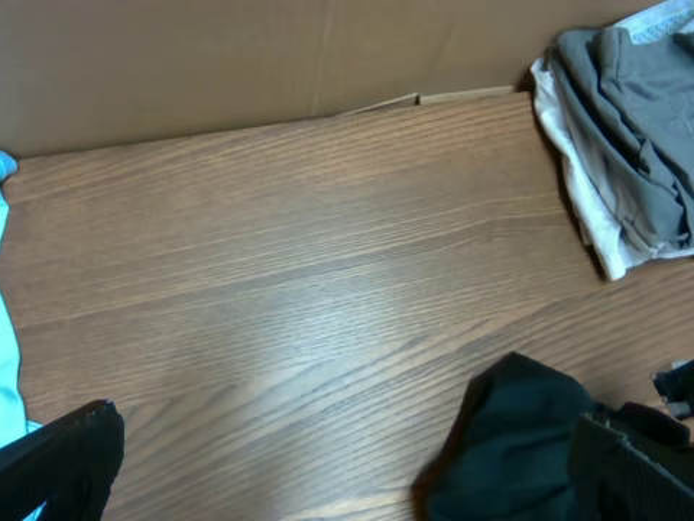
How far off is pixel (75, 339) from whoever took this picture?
Close to 41.2cm.
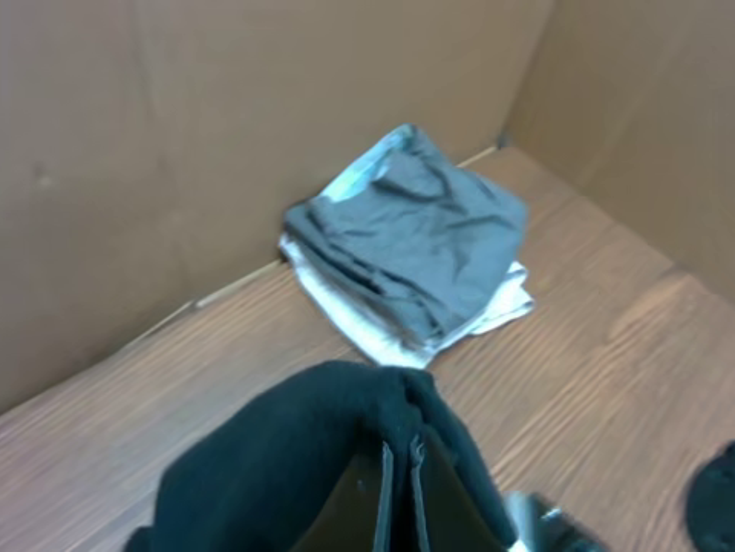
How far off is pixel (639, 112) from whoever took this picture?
Close to 76.8cm.
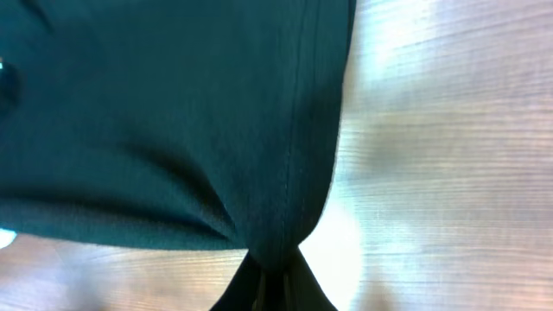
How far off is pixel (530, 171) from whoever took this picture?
Close to 28.1cm.
